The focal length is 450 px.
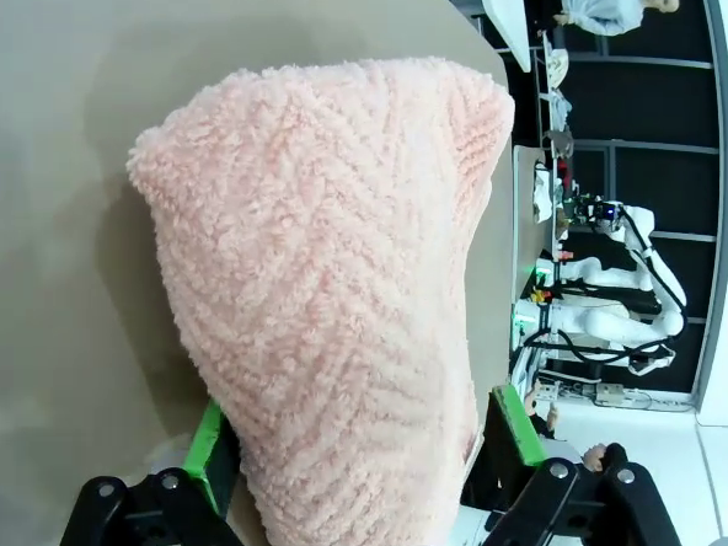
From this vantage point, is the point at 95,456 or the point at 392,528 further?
the point at 392,528

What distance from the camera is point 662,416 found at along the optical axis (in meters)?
3.73

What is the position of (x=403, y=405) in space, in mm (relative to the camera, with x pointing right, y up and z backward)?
(12, -38, -125)

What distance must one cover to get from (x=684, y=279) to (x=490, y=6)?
4.26m

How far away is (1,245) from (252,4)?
0.13m

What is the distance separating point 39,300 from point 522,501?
126 millimetres

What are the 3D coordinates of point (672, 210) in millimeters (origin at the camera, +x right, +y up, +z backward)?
(2994, 610, -3582)

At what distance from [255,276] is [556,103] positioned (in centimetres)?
413.5

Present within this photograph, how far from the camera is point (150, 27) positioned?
0.11 meters

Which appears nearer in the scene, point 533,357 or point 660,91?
point 533,357

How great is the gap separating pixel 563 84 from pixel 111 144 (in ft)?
15.04

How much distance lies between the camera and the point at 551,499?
0.08 m

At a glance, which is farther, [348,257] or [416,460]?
[416,460]

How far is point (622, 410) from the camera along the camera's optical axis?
3.99 meters

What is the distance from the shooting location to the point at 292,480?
116 mm

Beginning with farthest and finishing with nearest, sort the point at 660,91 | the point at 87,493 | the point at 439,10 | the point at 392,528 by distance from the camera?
the point at 660,91 > the point at 439,10 > the point at 392,528 > the point at 87,493

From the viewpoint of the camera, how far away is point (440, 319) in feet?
0.47

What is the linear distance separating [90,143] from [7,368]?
0.210ft

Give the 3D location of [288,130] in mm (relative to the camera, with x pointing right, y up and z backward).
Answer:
(-17, 31, -94)

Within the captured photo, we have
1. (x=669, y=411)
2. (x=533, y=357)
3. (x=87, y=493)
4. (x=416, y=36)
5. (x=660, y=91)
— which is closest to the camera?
(x=87, y=493)

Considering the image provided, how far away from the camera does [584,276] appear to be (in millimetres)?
2288

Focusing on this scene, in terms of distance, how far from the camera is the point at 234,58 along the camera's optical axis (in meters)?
0.15

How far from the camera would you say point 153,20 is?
114 millimetres
